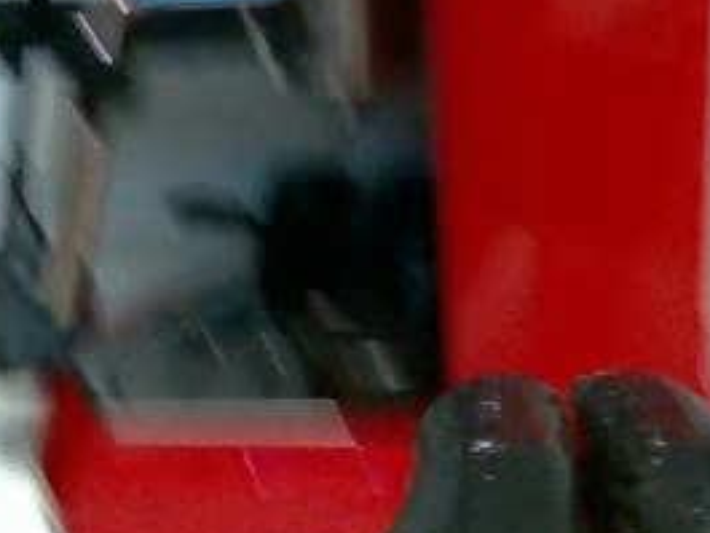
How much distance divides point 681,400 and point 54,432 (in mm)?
279

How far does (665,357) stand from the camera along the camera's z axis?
27.5 centimetres

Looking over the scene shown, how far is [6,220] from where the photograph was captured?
0.354 m

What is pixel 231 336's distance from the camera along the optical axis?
384 millimetres

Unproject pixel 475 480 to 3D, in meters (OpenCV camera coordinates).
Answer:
(0.008, 0.014, 0.072)

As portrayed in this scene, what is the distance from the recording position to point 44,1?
1.171 feet

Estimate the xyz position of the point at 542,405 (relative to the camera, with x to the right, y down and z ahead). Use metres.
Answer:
(0.015, 0.011, 0.085)

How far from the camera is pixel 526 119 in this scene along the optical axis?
10.43 inches

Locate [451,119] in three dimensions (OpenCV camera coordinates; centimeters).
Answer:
(2.4, -3.7, 27.1)

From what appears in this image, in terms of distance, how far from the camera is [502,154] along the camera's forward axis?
269mm

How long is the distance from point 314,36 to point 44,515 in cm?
17.4

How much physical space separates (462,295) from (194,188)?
0.816 feet

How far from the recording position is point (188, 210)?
1.663ft

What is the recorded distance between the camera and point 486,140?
0.269 meters

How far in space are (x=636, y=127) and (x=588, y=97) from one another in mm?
14

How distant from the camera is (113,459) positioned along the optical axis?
0.307m
